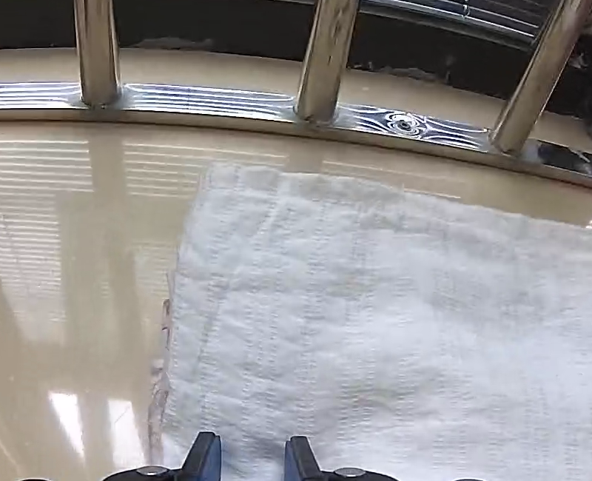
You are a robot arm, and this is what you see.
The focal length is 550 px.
**Question:** What's the depth to the glossy beige table at 32,239? If something is missing from the image, reply "can't see it".
**Answer:** 10.0 inches

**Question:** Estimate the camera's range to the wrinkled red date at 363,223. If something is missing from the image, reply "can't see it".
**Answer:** can't see it

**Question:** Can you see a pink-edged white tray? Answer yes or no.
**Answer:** No

**Question:** Range to the spot at 4,431?
**Answer:** 7.4 inches

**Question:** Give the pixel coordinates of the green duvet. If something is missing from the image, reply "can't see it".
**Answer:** can't see it

